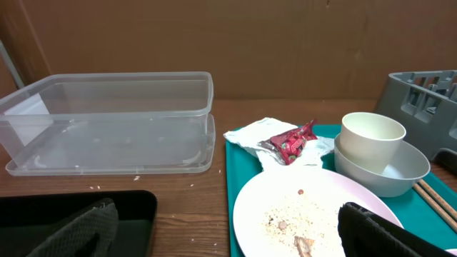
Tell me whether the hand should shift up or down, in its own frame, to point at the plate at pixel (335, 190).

In the gripper frame, the vertical direction toward the plate at pixel (335, 190) is down.

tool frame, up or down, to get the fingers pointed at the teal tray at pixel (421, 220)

For pointing at the teal tray at pixel (421, 220), the required vertical shift in gripper coordinates is down.

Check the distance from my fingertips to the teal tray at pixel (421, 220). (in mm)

I'd put it at 314 mm.

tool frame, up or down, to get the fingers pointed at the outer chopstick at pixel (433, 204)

For pointing at the outer chopstick at pixel (433, 204), the required vertical shift in the tool frame is down.

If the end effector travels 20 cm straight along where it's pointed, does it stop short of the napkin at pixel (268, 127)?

yes

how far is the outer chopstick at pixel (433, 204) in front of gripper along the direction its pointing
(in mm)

157 mm ahead.

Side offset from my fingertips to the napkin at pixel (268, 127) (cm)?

7 cm to the right to line up with the napkin at pixel (268, 127).

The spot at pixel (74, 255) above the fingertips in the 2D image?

No.

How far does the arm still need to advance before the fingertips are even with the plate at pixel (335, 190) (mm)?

Looks like 171 mm.

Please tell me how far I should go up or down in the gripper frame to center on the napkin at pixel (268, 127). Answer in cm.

In the gripper frame, the vertical correction needed to align with the napkin at pixel (268, 127) is 11 cm down.

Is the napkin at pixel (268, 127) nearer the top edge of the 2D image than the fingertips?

Yes.

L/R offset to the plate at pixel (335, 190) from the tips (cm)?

Should be 14 cm to the right.

